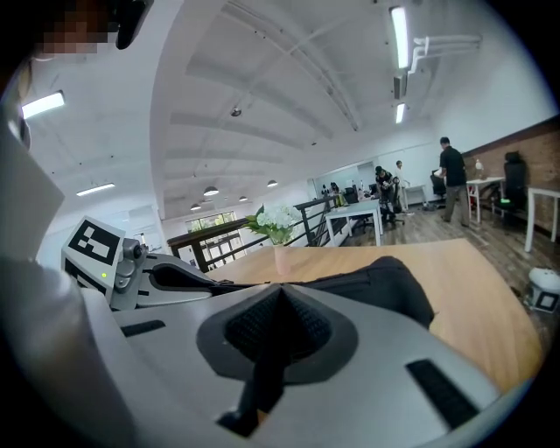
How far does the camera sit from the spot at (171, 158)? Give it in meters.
3.10 metres.
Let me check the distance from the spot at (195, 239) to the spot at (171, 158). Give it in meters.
4.10 metres.
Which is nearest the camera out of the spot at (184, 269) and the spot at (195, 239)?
The spot at (184, 269).
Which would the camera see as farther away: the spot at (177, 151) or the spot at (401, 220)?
The spot at (177, 151).
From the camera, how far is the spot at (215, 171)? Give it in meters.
4.79 metres.
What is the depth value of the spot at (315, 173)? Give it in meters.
5.65 metres.
